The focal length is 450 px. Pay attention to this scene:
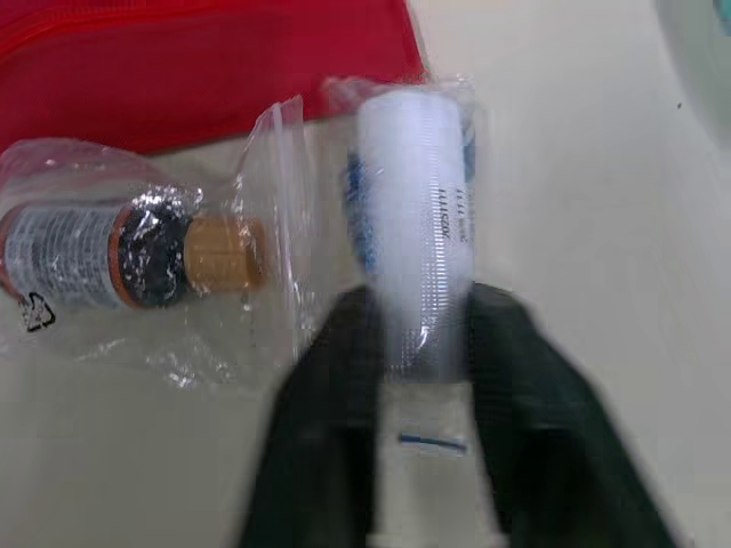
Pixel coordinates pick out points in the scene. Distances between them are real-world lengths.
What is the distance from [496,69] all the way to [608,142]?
0.040 meters

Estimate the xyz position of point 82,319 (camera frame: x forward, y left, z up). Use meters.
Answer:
(0.121, 0.078, -0.012)

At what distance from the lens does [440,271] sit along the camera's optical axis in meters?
0.093

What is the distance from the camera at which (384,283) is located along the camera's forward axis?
0.094m

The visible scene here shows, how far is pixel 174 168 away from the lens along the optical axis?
13.1 cm

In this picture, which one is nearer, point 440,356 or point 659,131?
point 440,356

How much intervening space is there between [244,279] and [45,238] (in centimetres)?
5.3

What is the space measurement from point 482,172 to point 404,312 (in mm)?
57

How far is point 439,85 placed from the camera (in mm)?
137

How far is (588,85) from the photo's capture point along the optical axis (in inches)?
5.27

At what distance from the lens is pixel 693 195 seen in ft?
0.402

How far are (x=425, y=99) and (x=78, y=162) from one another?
0.319 ft

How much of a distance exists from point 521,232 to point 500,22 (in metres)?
0.071

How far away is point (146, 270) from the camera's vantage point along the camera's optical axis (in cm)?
11.4

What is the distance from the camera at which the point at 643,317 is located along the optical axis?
0.114 meters

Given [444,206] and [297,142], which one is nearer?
[444,206]

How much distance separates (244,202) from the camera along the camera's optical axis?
123 mm

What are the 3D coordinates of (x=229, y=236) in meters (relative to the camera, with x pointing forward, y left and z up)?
(0.117, 0.037, 0.010)

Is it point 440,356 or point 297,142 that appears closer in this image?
point 440,356

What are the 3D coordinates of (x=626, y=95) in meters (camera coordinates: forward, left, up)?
(0.132, -0.076, 0.053)

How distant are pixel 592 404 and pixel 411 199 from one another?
5.3 centimetres
